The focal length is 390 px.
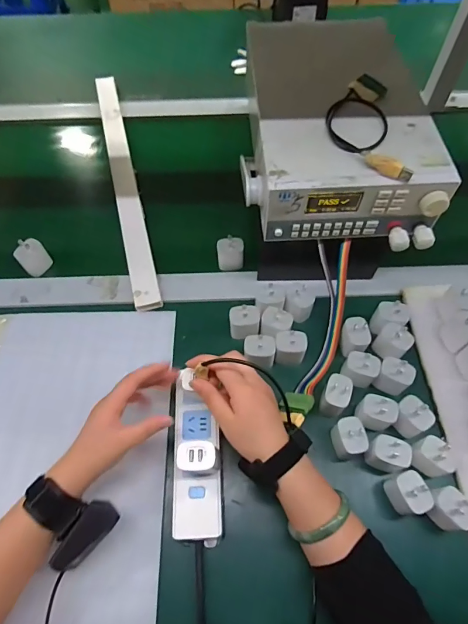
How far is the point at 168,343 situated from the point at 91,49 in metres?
1.03

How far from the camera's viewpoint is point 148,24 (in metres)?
1.12

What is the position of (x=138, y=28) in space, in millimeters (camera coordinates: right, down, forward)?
(-274, -817, 1121)

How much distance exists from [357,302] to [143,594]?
0.44 metres

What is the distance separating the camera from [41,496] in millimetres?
388

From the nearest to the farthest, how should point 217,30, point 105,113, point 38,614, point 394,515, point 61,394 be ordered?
point 38,614
point 394,515
point 61,394
point 105,113
point 217,30

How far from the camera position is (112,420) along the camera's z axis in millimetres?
413

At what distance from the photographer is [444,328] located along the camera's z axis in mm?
539

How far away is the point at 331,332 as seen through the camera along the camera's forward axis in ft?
1.78

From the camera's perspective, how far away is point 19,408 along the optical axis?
0.50 m

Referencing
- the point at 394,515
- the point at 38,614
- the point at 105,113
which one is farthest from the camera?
the point at 105,113

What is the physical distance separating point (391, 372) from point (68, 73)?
1208 mm

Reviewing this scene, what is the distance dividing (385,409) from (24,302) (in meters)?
0.52

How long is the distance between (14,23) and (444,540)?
4.644 ft

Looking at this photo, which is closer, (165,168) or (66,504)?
(66,504)

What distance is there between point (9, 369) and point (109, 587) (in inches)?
11.40

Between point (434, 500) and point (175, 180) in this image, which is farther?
point (175, 180)

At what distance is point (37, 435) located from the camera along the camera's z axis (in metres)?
0.49

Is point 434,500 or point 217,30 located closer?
point 434,500

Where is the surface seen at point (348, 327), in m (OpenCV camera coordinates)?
(0.151, 0.020, 0.511)

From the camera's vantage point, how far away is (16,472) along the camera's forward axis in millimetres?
471

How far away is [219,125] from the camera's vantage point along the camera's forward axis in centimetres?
83.7

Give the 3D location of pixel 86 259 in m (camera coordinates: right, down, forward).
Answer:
(-0.450, -0.160, 1.196)
